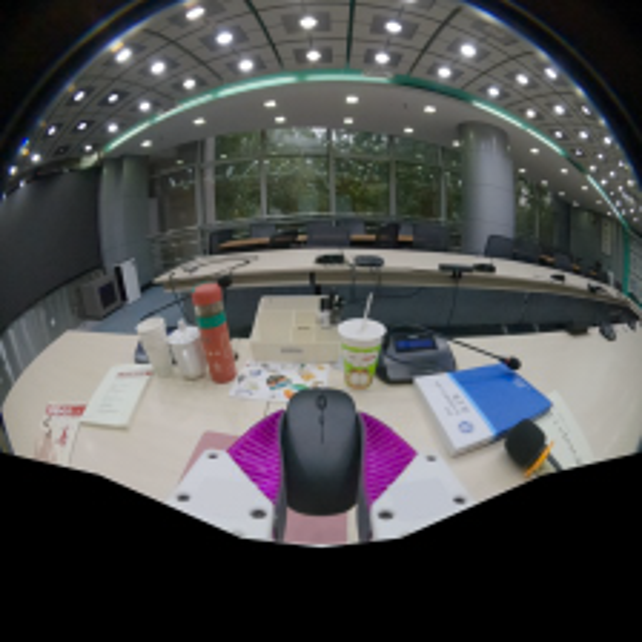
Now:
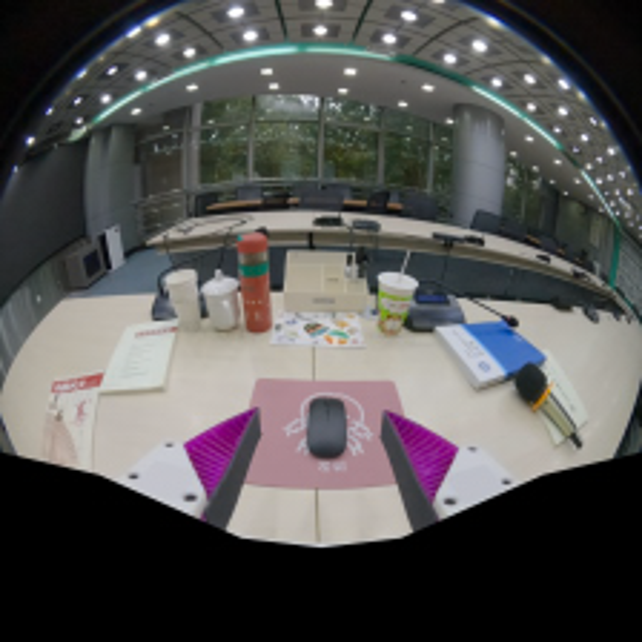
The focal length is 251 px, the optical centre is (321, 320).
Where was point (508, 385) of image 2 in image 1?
[497, 447]
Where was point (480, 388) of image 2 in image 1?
[456, 454]
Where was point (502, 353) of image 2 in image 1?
[494, 407]
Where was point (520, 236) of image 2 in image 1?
[534, 257]
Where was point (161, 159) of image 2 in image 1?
[179, 193]
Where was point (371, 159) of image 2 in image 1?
[385, 190]
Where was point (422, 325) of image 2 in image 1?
[399, 376]
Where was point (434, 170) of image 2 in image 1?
[446, 197]
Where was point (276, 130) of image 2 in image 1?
[290, 164]
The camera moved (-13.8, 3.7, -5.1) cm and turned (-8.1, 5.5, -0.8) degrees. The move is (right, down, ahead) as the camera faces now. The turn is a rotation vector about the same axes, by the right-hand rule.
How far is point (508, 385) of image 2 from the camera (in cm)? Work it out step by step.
In image 1: (497, 447)
Lens distortion: too large to triangulate
Estimated depth ≈ 43.2 cm
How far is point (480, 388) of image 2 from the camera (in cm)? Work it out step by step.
In image 1: (456, 454)
Lens distortion: too large to triangulate
Estimated depth ≈ 43.1 cm
